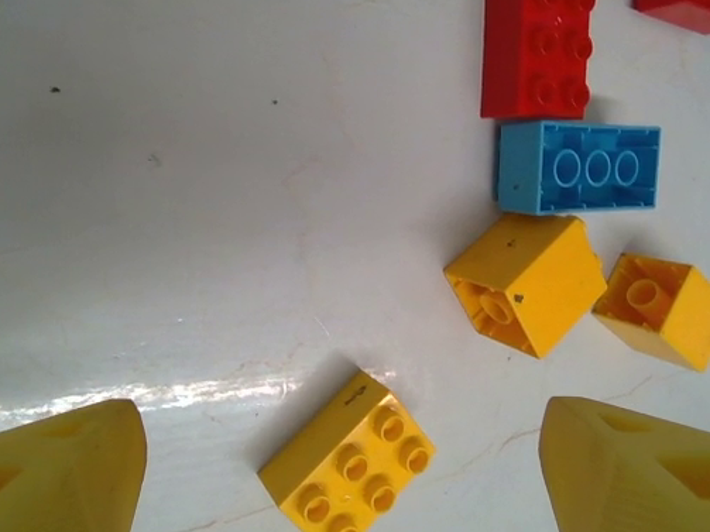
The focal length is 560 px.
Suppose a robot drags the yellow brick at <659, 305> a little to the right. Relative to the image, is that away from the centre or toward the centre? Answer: away from the centre
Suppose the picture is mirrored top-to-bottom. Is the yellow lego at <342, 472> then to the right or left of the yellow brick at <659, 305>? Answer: left
